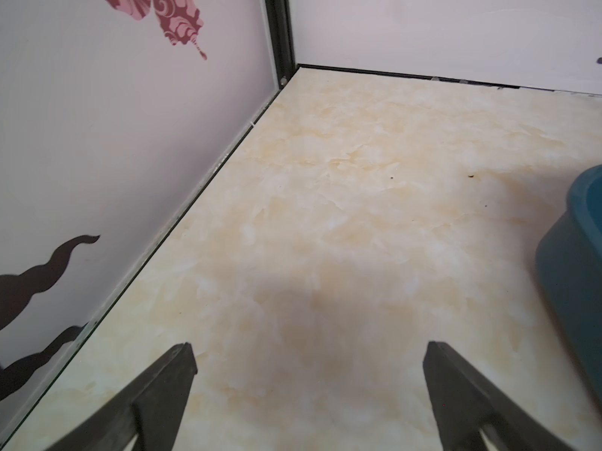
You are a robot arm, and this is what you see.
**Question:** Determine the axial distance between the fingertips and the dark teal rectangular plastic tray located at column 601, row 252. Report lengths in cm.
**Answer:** The dark teal rectangular plastic tray located at column 601, row 252 is 4.5 centimeters ahead.

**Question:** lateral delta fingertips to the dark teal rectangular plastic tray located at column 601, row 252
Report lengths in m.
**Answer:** 0.152 meters right to line up with the dark teal rectangular plastic tray located at column 601, row 252.

